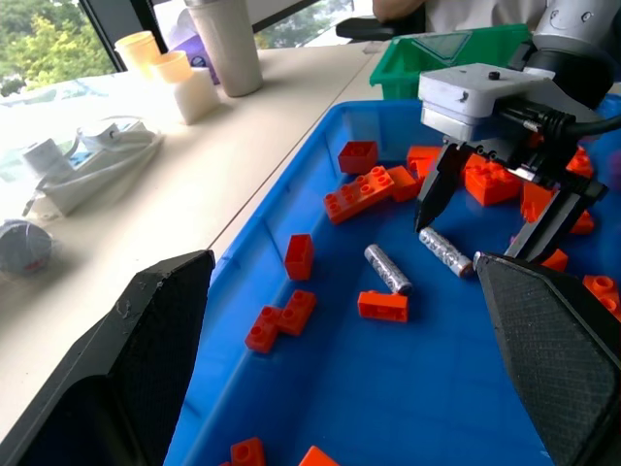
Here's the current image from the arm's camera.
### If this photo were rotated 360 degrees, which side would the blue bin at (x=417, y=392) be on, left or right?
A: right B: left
A: right

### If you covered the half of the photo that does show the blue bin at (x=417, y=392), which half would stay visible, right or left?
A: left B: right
A: left

